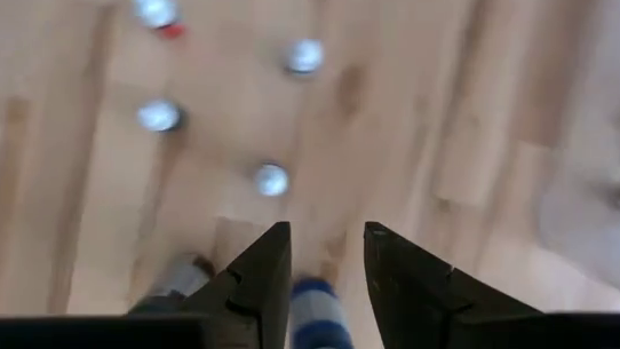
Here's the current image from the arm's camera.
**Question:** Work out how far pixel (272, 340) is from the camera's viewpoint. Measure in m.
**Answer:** The depth is 0.074 m.

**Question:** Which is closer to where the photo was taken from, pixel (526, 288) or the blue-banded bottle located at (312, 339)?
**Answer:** The blue-banded bottle located at (312, 339).

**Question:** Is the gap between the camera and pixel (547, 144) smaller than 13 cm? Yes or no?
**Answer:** no

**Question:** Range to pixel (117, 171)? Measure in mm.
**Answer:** That's 237 mm.

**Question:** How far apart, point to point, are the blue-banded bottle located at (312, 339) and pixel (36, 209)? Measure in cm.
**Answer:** Roughly 19.7 cm.

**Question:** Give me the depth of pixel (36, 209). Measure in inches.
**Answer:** Approximately 9.2 in.

